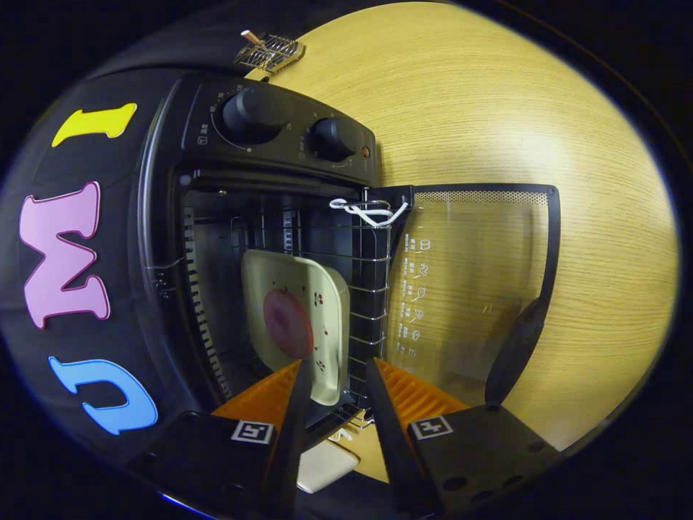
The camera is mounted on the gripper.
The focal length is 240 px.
(1) From the camera's point of view, is pixel column 262, row 275 more than 40 cm away? Write 1 for yes and 0 for no.
Solution: 0
(2) Please report the distance between the lens and the plate located at column 296, row 325. (in cm) Use a full sentence.
Solution: Along the camera's viewing axis, the plate located at column 296, row 325 is 19.9 cm out.
(3) I want to know how far pixel column 406, row 346 is from the camera. (in cm) Use a full sentence.
Solution: The scene depth at pixel column 406, row 346 is 21.9 cm.
